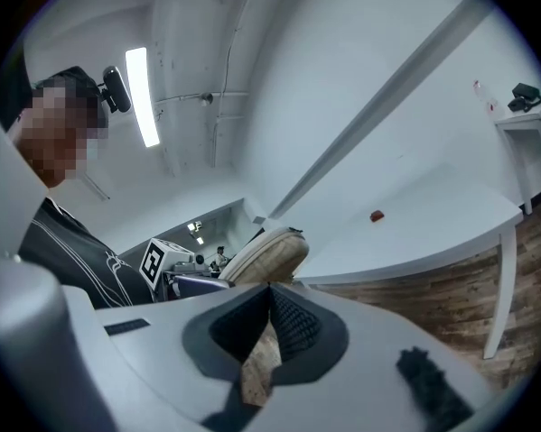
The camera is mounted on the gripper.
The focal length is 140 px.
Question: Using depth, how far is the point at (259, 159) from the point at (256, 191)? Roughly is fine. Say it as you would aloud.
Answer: sixty-nine centimetres

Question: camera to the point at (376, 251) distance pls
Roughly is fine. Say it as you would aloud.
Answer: forty-eight centimetres

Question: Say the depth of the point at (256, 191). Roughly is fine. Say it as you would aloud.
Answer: two hundred sixty-two centimetres

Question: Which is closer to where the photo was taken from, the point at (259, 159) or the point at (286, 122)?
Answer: the point at (286, 122)

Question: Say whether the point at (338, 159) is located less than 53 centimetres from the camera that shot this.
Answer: nope

